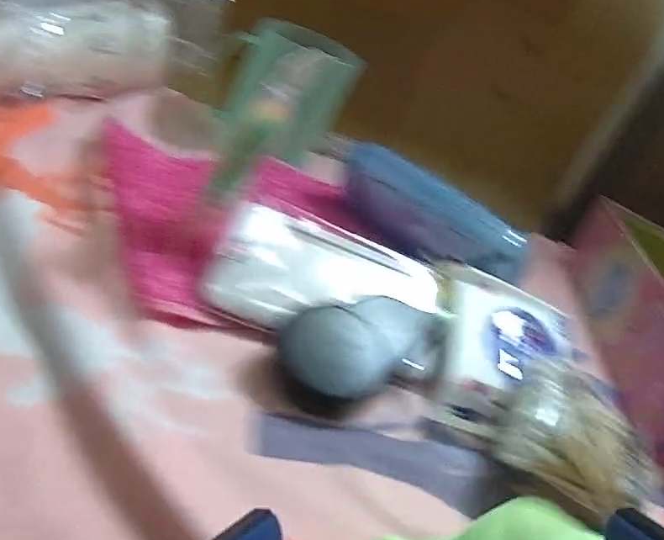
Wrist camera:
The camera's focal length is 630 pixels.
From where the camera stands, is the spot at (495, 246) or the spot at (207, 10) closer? The spot at (495, 246).
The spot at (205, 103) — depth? ~455 millimetres.
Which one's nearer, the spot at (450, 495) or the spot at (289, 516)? The spot at (289, 516).
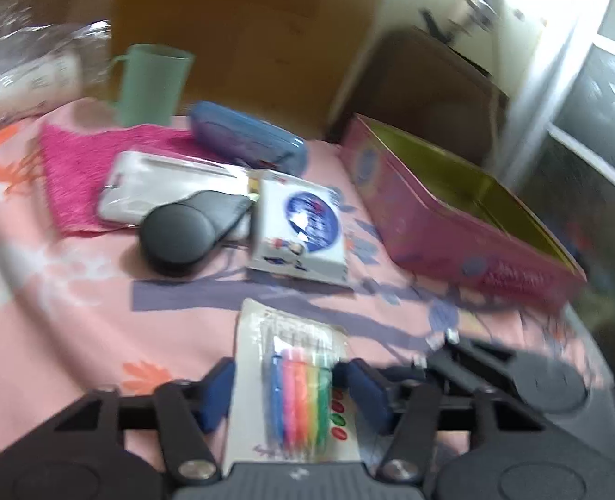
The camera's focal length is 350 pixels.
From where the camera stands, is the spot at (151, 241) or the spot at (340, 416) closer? The spot at (340, 416).
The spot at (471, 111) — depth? ~602 millimetres.
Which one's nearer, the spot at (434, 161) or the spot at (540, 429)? The spot at (540, 429).
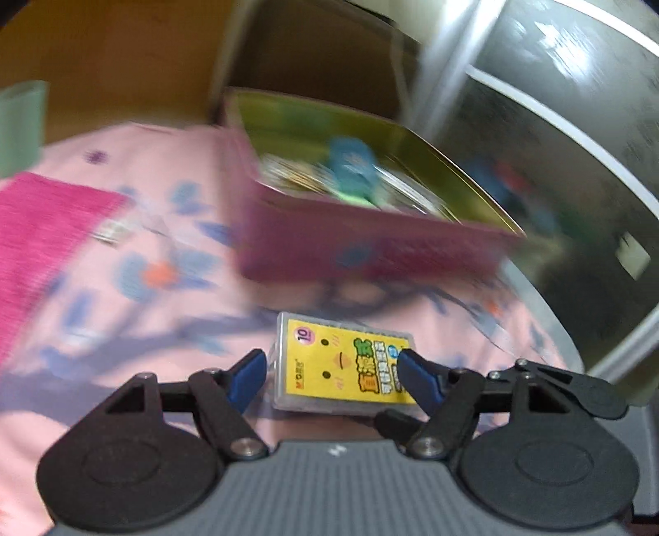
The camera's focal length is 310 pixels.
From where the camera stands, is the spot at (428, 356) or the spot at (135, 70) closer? The spot at (428, 356).
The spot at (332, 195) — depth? ~291 millimetres.
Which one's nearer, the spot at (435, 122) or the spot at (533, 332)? The spot at (533, 332).
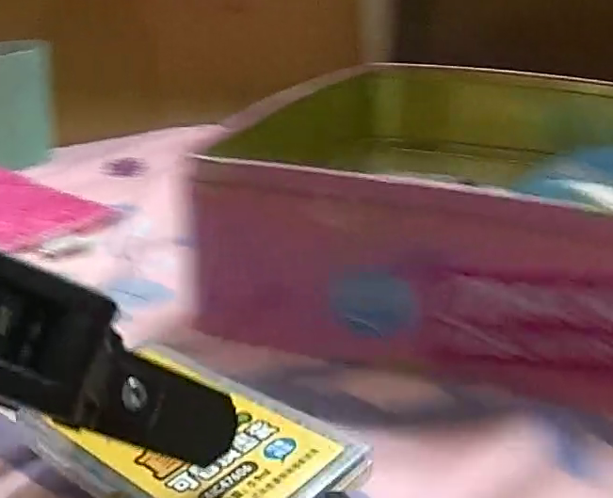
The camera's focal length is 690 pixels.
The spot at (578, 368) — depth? ~219 millimetres.
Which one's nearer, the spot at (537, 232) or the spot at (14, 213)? The spot at (537, 232).
